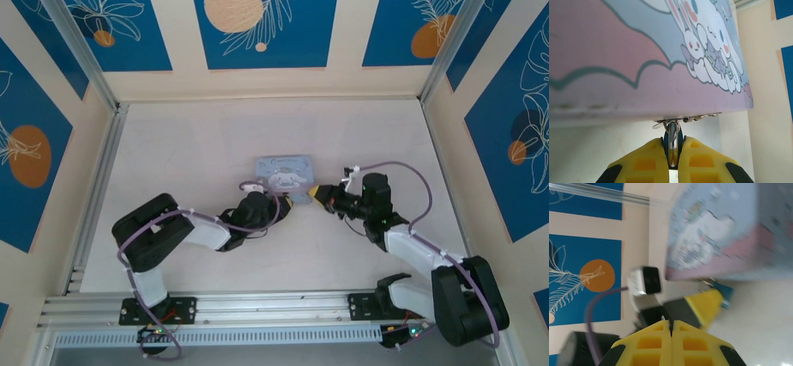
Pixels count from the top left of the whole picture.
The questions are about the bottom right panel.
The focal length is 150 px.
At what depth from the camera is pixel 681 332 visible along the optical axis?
0.244 ft

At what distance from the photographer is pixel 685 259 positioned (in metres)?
0.21

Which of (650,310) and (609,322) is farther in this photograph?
(609,322)

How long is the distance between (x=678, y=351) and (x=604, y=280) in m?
0.76

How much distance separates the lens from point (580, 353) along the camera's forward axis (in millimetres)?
171

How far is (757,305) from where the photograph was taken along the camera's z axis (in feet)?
0.60

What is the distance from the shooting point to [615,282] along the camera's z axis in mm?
764

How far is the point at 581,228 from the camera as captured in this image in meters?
0.72

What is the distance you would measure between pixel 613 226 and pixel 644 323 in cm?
72.8

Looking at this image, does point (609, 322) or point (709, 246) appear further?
point (609, 322)

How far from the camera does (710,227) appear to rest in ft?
0.53

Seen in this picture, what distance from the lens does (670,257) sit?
25.5 cm

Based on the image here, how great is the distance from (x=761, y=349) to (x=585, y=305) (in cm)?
73.9

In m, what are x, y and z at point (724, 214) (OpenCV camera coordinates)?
(0.052, -0.057, 0.141)

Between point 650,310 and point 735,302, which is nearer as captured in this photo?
point 650,310

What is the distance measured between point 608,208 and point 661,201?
353 millimetres

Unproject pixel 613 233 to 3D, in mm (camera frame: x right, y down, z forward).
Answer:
(-295, -211, 776)
